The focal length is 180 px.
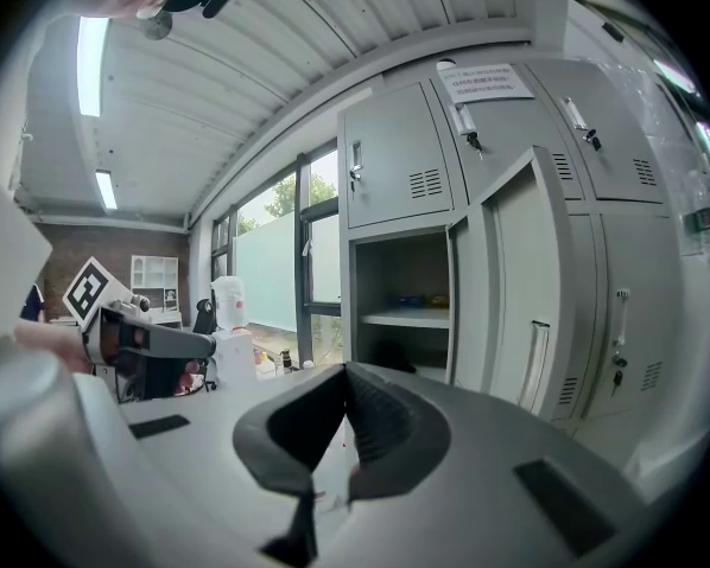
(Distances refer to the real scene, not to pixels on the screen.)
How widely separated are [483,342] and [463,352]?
0.098m

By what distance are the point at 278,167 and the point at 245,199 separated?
92.8 centimetres

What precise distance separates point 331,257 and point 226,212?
2.527m

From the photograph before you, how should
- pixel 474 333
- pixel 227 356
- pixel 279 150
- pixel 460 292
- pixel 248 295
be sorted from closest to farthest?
pixel 474 333, pixel 460 292, pixel 227 356, pixel 279 150, pixel 248 295

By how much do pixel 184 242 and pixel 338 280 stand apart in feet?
13.032

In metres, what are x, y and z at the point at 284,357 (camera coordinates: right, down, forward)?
(-0.660, 0.702, 1.556)

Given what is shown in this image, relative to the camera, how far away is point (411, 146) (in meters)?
0.356

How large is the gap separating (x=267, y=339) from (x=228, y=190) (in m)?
2.036

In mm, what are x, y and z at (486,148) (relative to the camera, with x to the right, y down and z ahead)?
(274, -273, 266)

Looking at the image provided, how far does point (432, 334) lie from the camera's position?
0.723 metres

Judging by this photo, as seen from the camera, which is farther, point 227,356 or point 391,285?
point 227,356

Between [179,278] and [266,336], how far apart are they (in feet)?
9.525

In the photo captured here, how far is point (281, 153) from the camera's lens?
1.431 meters

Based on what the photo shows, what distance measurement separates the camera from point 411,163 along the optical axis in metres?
0.361

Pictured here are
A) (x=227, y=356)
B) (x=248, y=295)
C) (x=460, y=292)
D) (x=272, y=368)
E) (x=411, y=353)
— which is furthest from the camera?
(x=248, y=295)

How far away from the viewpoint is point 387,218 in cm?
40.1

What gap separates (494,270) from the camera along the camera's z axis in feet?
0.631

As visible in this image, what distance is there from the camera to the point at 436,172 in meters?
0.335

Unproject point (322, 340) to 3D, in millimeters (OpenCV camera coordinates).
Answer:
(-284, 505, 1525)

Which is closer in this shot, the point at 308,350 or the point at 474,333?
the point at 474,333

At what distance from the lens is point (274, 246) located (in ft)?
5.970

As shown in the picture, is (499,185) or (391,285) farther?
(391,285)

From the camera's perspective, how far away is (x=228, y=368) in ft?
3.913
